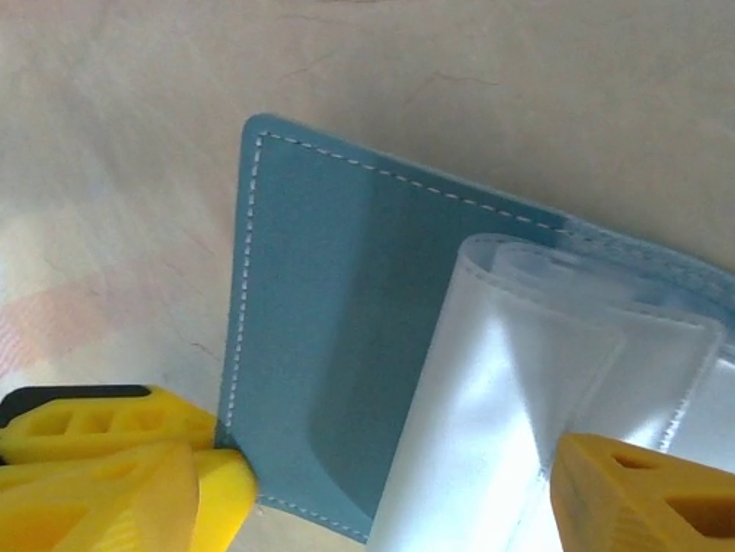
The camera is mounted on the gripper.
Operator: Estimate the real-world distance between the spot at pixel (x=81, y=254) and the spot at pixel (x=426, y=486). Use centimetres.
Robot: 18.4 centimeters
Operator: depth from camera for the spot at pixel (x=446, y=126)
Use centimetres.
Robot: 10.8 centimeters
Operator: how much behind the spot at pixel (x=53, y=476) is the spot at pixel (x=30, y=2)
Use centimetres.
Robot: 11.4 centimeters
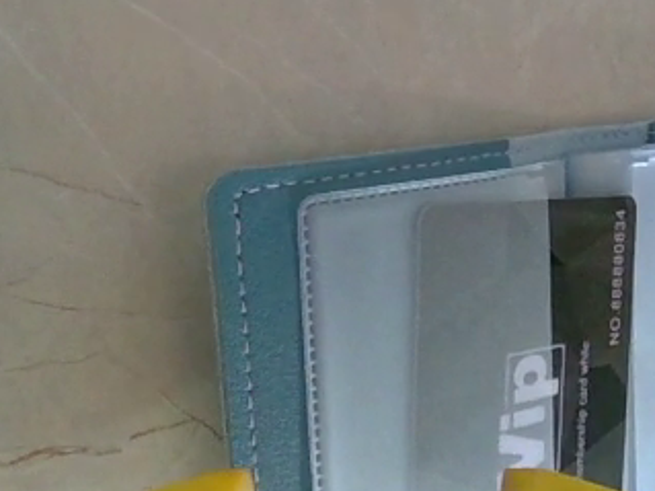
Operator: Estimate the real-world distance between the spot at pixel (x=267, y=27) and the spot at pixel (x=559, y=222). Use centimetres.
Robot: 6.3 centimeters
Operator: depth from camera for the spot at pixel (x=559, y=222)
Use centimetres.
Robot: 14.7 centimeters
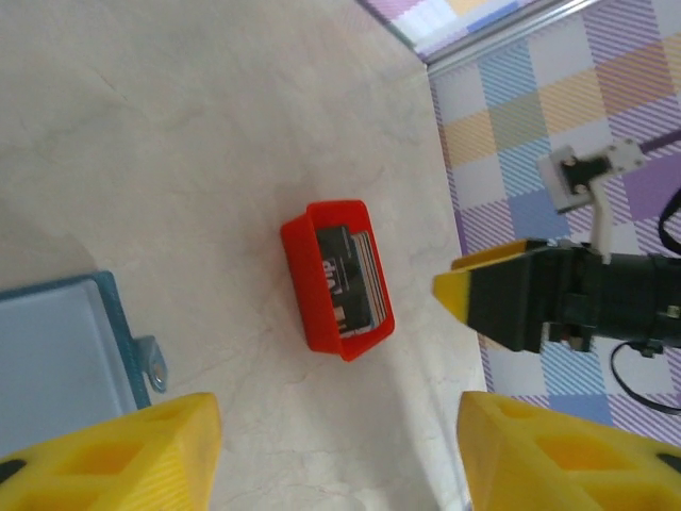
Operator: Estimate the real-world distance between the spot at pixel (x=462, y=159) and the spot at pixel (x=21, y=194). Use centimetres.
Robot: 74.1 centimeters
Operator: depth from camera for the spot at pixel (x=472, y=281)
Use centimetres.
Robot: 25.7 centimeters
